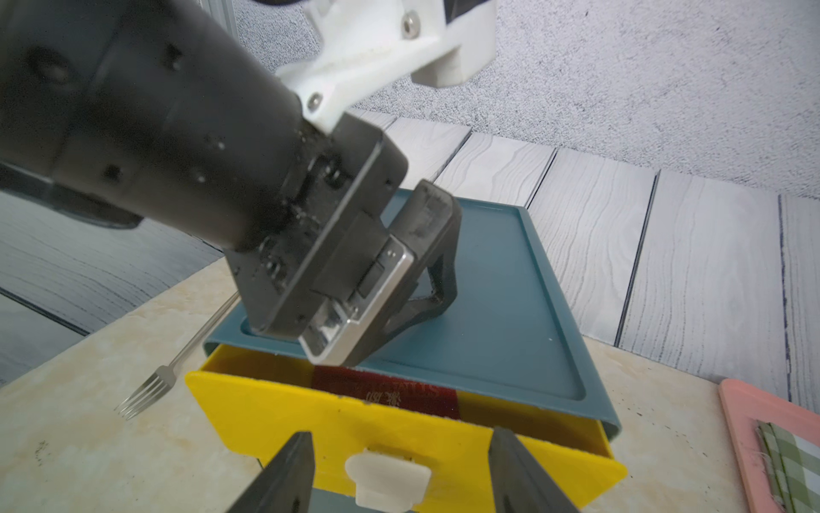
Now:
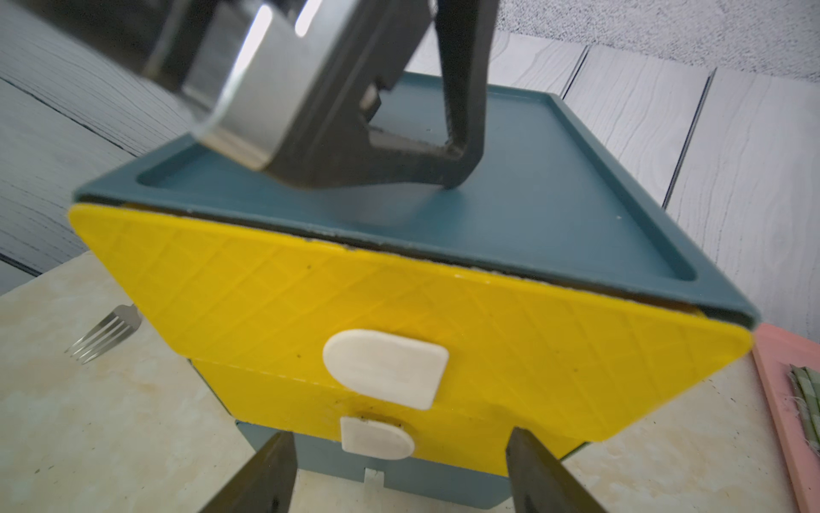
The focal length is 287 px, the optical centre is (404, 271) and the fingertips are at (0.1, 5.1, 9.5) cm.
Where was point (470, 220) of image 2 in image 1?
[449, 350]
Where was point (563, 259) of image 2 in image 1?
[507, 381]
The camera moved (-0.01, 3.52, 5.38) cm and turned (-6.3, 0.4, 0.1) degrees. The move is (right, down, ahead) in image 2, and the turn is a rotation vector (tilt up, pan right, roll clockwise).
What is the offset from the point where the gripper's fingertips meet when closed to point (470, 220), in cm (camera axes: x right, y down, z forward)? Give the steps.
Match in image 1: (449, 350)
Lens distortion: small, but non-square pixels can throw off triangulation
Depth ≈ 9.2 cm
Right of the camera = (x - centre x) × depth / focal length = (470 - 404) × 9.2 / 287 = 2.1 cm
Down from the camera = (y - centre y) × depth / focal length = (220 - 271) × 9.2 / 287 = -1.6 cm
From the fingertips = (right, down, depth) - fingertips = (2.1, -1.6, 9.2) - (0.1, 5.1, 9.5) = (2.0, -6.7, -0.3) cm
If I closed now, would that point be between the fingertips? no
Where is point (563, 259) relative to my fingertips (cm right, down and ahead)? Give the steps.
Match in image 1: (507, 381)
Lens distortion: small, but non-square pixels can throw off triangulation
Depth ≈ 8.3 cm
Right of the camera = (x - centre x) × depth / focal length = (563 - 404) × 8.3 / 287 = 4.6 cm
Down from the camera = (y - centre y) × depth / focal length = (259 - 271) × 8.3 / 287 = -0.3 cm
From the fingertips = (right, down, depth) - fingertips = (4.6, -0.3, 8.3) - (0.1, 5.1, 9.5) = (4.5, -5.4, -1.2) cm
If I closed now, would that point be between the fingertips? no
